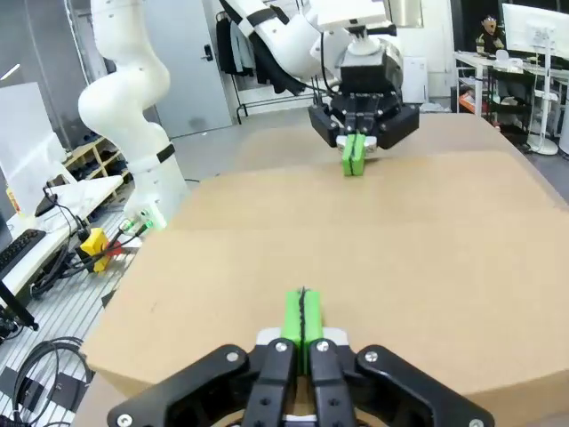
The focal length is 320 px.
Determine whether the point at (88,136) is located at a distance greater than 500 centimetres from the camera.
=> No
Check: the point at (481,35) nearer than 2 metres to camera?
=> No
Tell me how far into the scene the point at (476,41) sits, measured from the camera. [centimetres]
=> 247.5 centimetres
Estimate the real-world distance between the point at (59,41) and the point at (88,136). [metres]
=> 1.169 metres
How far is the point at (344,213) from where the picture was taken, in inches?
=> 9.7 inches
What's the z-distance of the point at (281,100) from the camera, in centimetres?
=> 387.0 centimetres
